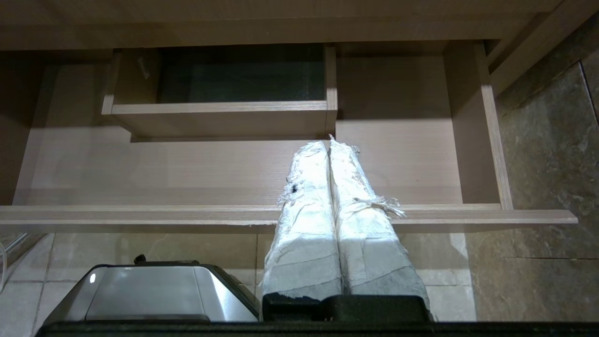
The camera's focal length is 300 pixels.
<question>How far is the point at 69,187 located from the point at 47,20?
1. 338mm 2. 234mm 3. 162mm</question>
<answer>1</answer>
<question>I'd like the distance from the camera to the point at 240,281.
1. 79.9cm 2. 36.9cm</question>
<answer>1</answer>
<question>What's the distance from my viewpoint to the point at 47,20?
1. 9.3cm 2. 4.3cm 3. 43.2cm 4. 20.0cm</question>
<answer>3</answer>
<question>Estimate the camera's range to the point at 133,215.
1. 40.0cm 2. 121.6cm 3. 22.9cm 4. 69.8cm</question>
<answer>1</answer>
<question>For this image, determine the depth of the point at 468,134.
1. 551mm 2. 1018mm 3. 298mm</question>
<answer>1</answer>
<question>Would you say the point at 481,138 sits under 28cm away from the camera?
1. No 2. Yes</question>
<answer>1</answer>
